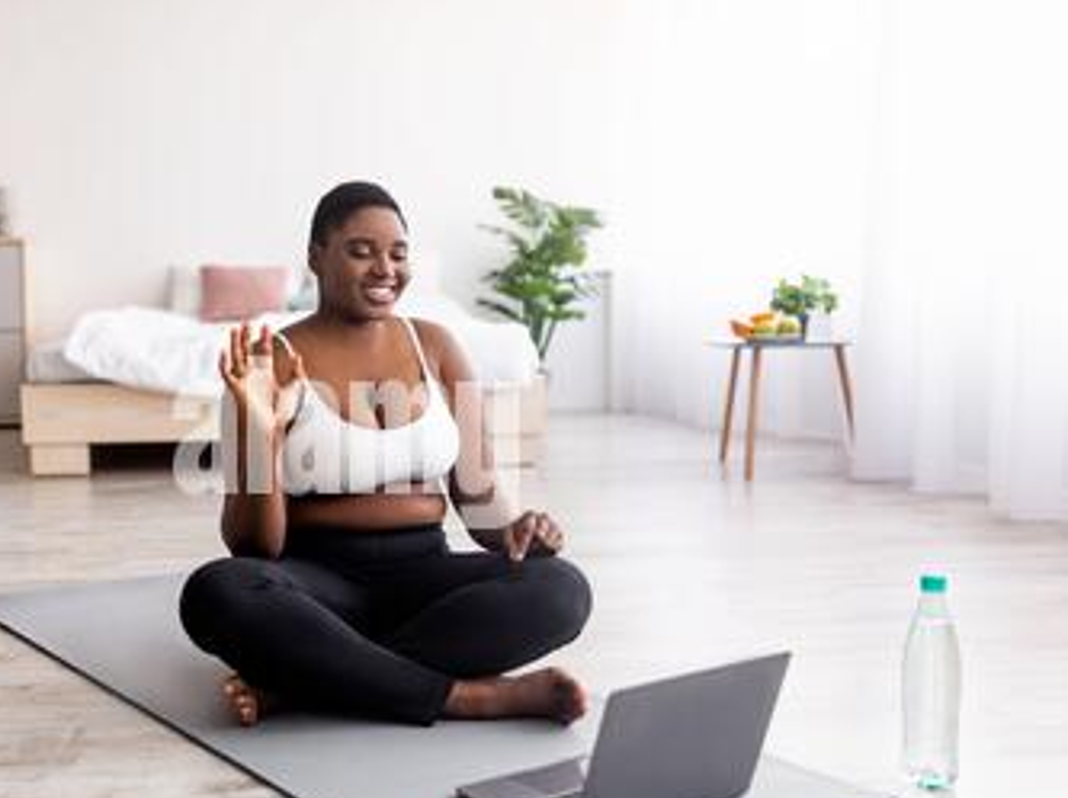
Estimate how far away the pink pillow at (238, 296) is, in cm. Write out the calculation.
Edges: (200, 292), (288, 292)
Actual size ≈ 36.1 cm
Size in the image = 288 - 200 = 88 px
Focal length ≈ 1570 px
Distance from the camera = focal length * actual size / size in the image = 1570 * 36.1 / 88 = 644.1 cm
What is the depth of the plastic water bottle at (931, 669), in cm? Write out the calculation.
Edges: (931, 573), (931, 791)
Actual size ≈ 29.8 cm
Size in the image = 791 - 573 = 218 px
Distance from the camera = focal length * actual size / size in the image = 1570 * 29.8 / 218 = 214.6 cm
